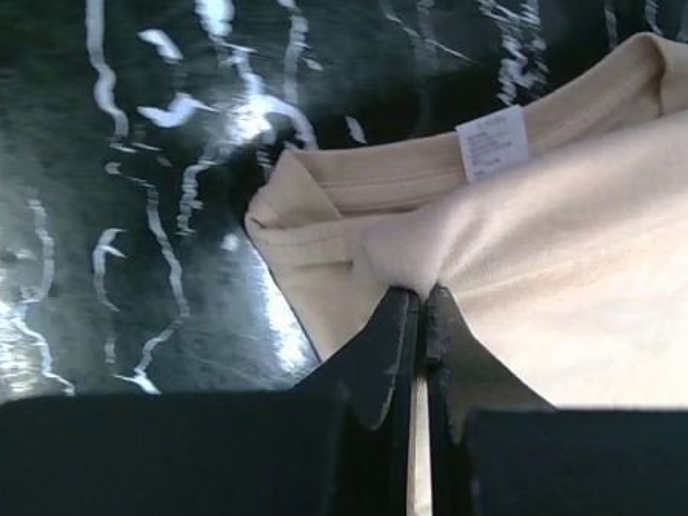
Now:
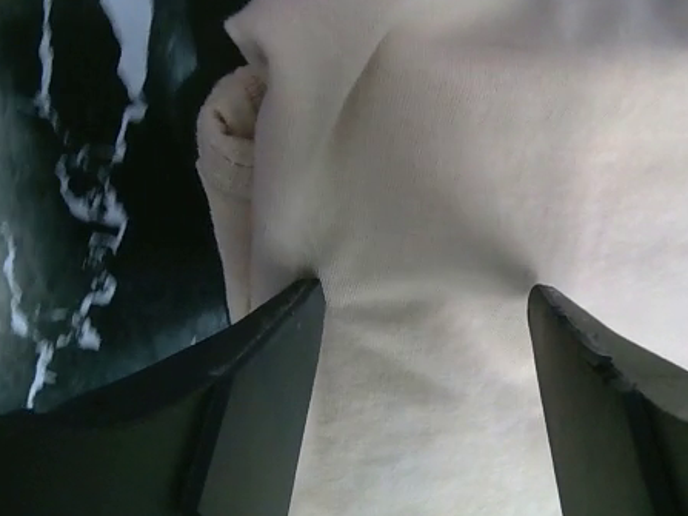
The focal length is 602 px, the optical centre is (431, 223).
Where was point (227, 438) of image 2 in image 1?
on the gripper
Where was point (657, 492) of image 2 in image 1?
on the gripper
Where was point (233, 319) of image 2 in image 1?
on the gripper
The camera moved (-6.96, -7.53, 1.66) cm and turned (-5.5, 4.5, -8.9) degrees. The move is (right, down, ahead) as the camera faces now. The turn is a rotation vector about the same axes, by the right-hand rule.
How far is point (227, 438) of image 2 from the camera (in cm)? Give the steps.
In image 1: it moves with the camera, so can't triangulate
Depth by eye ≈ 8.5 cm
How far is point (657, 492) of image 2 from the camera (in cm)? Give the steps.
In image 1: it moves with the camera, so can't triangulate
Depth by eye ≈ 6.7 cm
